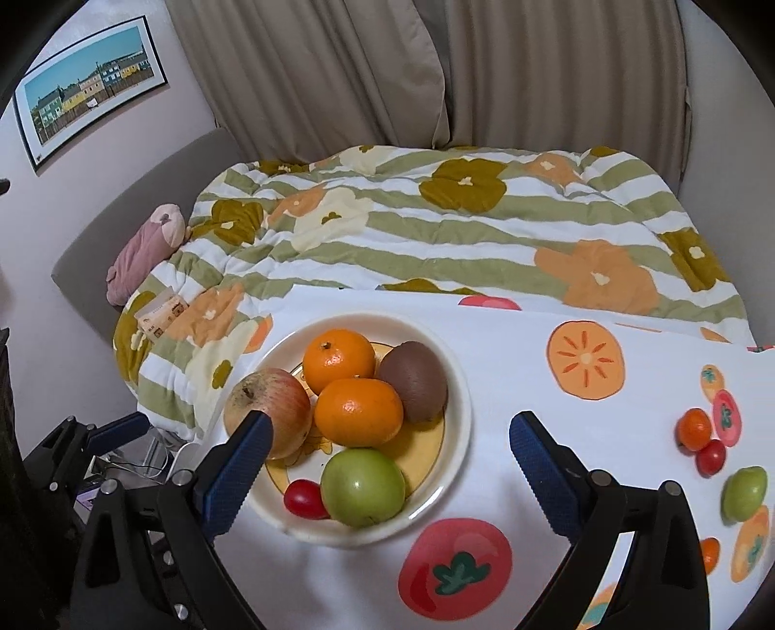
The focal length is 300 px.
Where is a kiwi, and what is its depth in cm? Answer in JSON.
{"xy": [414, 383], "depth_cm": 20.8}
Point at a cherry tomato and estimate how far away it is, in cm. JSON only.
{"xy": [303, 499], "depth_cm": 17.7}
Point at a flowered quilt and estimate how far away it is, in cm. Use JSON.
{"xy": [436, 232], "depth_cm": 68.0}
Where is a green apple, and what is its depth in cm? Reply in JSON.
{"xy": [364, 487], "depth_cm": 15.7}
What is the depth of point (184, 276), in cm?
74.9
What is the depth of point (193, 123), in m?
0.960
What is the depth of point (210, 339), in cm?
62.6
